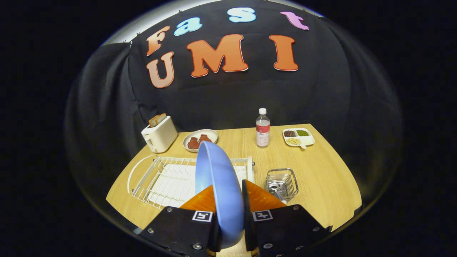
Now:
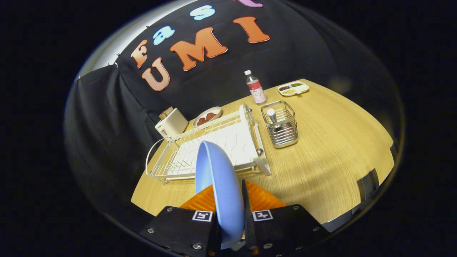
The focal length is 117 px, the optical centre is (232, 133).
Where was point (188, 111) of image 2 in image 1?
[181, 121]
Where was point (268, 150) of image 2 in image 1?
hidden
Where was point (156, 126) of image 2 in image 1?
[143, 133]
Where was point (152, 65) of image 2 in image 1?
[162, 57]
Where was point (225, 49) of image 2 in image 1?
[246, 67]
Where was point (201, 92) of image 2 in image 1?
[201, 106]
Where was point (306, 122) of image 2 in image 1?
[298, 185]
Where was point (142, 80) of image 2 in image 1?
[145, 70]
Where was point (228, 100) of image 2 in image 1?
[227, 126]
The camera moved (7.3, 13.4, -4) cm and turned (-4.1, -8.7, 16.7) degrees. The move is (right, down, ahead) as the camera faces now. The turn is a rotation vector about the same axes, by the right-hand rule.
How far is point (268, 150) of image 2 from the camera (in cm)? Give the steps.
Same point in image 1: hidden, so can't triangulate
Estimated depth ~ 29.5 cm
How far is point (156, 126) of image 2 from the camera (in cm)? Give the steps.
Same point in image 1: (143, 133)
Lens distortion: too large to triangulate
Estimated depth ~ 59.4 cm
